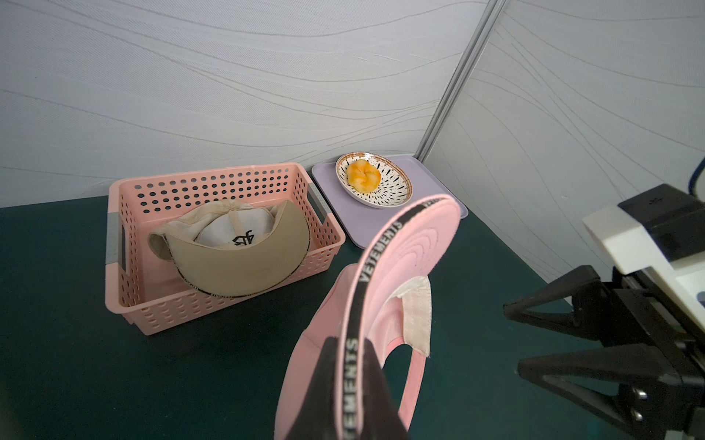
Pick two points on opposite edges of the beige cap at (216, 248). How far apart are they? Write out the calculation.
True size ≈ 22.9 cm
Edge pixels: (150, 248), (308, 248)
Size in pixels = 308 − 150 = 158 px
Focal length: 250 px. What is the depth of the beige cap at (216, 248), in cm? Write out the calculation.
Depth = focal length × true size / size in pixels = 250 × 22.9 / 158 = 36.2 cm
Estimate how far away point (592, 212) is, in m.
0.539
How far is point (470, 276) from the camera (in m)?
0.537
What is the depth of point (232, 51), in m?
0.408
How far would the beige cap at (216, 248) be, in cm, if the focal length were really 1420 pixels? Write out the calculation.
Depth = focal length × true size / size in pixels = 1420 × 22.9 / 158 = 205.8 cm
